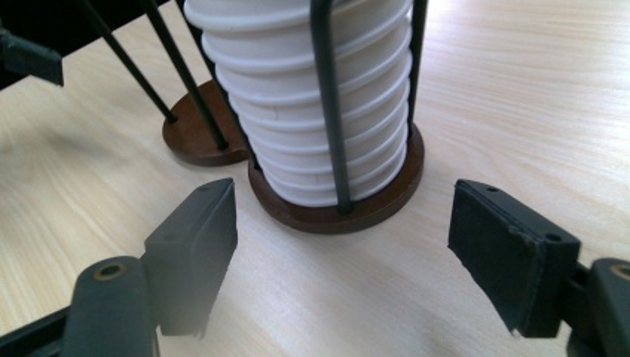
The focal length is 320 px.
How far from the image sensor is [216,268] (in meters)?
0.085

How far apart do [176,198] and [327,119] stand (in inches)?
5.39

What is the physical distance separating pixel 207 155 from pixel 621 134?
246 mm

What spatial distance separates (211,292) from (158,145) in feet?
0.682

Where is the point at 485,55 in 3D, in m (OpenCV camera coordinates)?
(0.133, -0.096, 0.249)

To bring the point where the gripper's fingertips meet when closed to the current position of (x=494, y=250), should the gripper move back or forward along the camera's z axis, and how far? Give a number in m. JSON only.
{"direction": "back", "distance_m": 0.033}

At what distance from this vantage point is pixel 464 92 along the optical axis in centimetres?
22.6

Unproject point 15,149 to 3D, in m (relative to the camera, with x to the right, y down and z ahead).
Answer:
(-0.278, -0.028, 0.298)

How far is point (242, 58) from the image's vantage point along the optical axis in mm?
113

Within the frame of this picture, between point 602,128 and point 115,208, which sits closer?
point 602,128

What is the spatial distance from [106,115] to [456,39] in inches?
12.83

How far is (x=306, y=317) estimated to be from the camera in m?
0.145

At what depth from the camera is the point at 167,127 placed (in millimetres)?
251

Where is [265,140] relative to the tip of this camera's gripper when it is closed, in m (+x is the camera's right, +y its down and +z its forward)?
(-0.031, -0.026, 0.035)

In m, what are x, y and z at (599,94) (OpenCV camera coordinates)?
(0.178, -0.053, 0.200)

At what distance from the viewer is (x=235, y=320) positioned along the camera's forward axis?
0.151 metres

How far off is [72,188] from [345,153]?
22.2 centimetres

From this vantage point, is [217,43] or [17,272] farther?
[17,272]

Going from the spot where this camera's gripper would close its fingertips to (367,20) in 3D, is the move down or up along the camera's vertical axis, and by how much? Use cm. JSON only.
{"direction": "up", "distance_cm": 6.1}

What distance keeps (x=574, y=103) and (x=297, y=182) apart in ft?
0.596

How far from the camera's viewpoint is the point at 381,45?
0.116 meters

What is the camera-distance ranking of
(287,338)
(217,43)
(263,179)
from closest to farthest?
(217,43) < (287,338) < (263,179)

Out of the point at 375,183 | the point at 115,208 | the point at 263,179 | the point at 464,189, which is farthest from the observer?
the point at 115,208

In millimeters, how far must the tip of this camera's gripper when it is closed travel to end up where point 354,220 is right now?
54

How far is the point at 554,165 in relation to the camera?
6.82 inches

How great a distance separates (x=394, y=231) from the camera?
16.5cm

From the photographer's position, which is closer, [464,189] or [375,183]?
[464,189]
